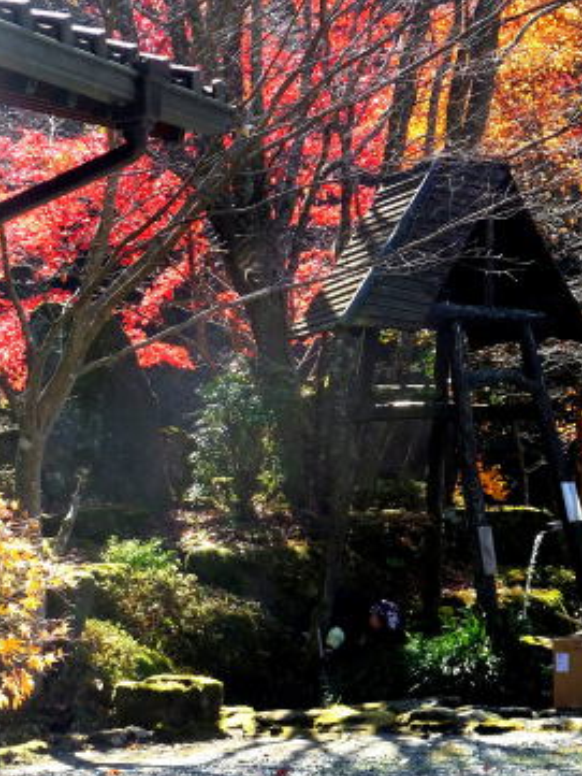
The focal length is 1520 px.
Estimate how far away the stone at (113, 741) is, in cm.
1043.0
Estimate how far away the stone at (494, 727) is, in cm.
1043.8
